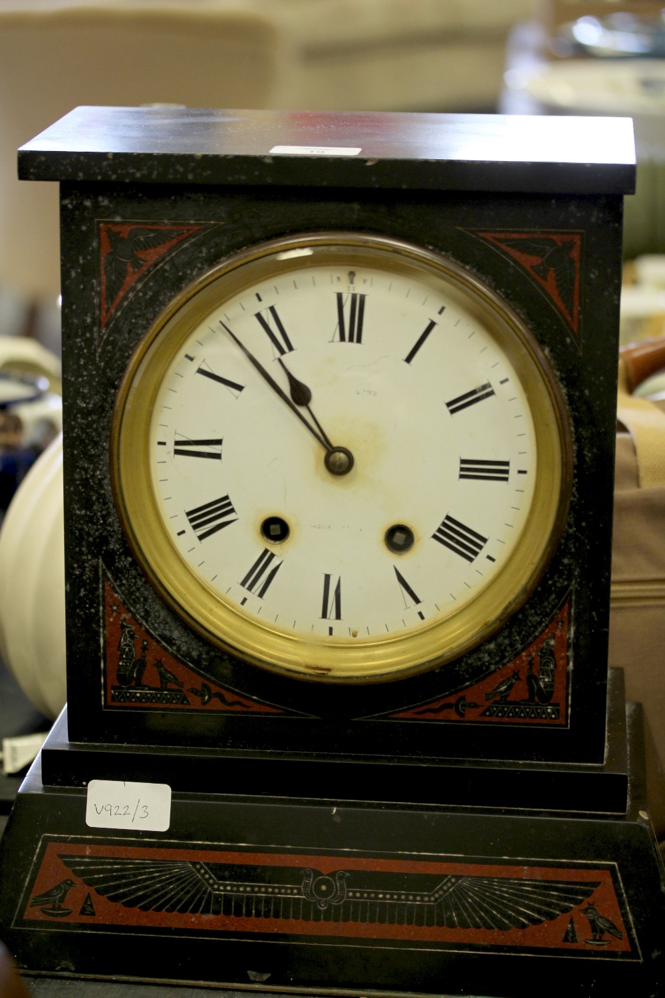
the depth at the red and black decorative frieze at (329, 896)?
Around 691 millimeters.

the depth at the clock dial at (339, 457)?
Around 684 millimeters.

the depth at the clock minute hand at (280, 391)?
Around 683 millimeters.

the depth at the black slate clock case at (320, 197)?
Around 671 millimeters.

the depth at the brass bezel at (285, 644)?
Around 700 millimeters.

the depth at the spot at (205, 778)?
Around 704 millimeters.

